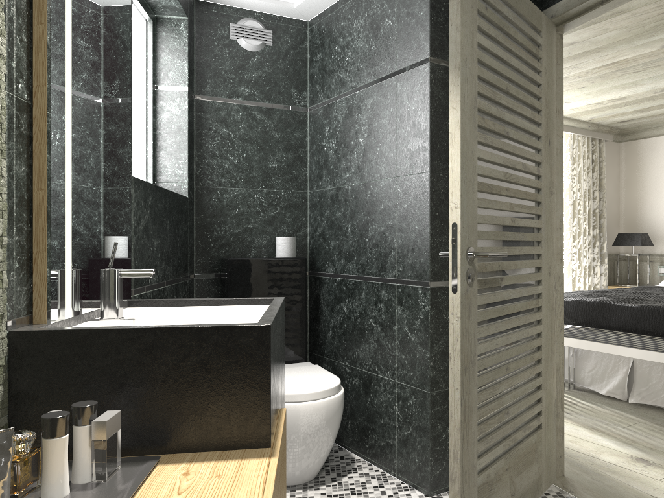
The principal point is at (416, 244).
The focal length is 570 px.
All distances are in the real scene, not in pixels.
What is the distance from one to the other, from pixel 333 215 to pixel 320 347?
890 mm

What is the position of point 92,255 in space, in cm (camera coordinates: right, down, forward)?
(-102, 3, 178)

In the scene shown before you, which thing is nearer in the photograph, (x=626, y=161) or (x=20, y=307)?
(x=20, y=307)

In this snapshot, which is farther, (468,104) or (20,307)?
(468,104)

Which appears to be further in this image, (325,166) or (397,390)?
(325,166)

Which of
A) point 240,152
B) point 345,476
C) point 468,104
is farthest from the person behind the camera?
point 240,152

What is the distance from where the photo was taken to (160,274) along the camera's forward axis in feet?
9.04

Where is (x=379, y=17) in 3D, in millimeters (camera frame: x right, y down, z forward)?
(-213, -1279, 3194)

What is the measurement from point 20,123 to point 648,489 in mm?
3080

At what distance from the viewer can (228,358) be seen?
1.46 metres

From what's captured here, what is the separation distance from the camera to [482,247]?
2288 mm

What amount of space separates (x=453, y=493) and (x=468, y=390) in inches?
15.4

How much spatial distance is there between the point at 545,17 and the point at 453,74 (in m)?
1.04

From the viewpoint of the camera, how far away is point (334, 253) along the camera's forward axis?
142 inches

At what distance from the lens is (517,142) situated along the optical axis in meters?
2.65

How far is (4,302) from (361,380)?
7.21 feet

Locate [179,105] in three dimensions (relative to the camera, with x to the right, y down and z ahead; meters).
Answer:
(-1.41, -0.83, 3.37)

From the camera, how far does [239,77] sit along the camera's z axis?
12.1 ft

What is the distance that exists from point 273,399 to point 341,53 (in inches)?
99.6

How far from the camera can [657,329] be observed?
4.40m

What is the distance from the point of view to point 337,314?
3.57 metres

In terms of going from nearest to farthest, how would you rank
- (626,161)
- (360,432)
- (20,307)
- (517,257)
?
(20,307) → (517,257) → (360,432) → (626,161)

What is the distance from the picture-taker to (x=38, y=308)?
1489 millimetres
